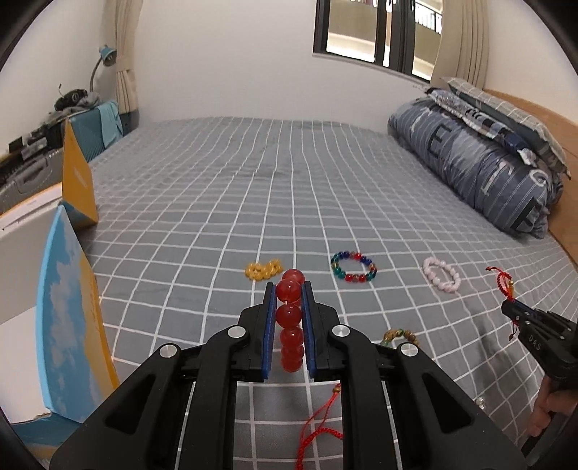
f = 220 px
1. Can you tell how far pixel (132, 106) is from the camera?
81.6 centimetres
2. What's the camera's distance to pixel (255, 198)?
45.6 centimetres
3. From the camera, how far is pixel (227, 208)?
40.8 centimetres
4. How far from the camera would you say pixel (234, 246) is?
31.6 centimetres
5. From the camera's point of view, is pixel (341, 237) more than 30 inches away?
No
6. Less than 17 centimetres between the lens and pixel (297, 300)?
Yes
